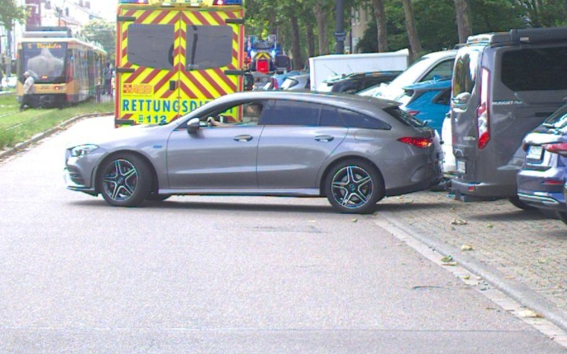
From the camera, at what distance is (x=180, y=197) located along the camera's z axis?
2806cm

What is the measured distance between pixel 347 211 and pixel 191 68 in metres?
11.1

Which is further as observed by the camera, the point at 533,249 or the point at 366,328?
the point at 533,249

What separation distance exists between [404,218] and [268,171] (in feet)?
6.30

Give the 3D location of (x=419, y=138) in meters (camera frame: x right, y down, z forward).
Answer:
(1.60, -0.45, 25.93)

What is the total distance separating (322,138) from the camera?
26254 mm

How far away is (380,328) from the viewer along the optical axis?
1390cm

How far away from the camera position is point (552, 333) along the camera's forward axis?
13796 millimetres

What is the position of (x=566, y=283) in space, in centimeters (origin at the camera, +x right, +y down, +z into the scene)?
(214, 80, 1657)

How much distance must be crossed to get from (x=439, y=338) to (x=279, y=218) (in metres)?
11.6

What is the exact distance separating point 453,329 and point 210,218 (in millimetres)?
10696

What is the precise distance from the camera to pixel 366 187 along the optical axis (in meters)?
26.2

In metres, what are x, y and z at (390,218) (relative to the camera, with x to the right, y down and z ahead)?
(1.23, 0.47, 25.30)

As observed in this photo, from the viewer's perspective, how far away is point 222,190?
26374mm

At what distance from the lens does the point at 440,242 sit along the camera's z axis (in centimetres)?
2150

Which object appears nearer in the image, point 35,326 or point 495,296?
point 35,326

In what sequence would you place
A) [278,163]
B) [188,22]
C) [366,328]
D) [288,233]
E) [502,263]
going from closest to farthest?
[366,328] → [502,263] → [288,233] → [278,163] → [188,22]

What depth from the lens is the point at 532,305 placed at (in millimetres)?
15630

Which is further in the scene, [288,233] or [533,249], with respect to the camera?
[288,233]

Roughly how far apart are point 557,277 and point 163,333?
4.48 meters

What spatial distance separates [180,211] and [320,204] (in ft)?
8.28

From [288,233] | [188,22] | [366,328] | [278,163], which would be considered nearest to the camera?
[366,328]

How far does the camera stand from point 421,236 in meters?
22.2
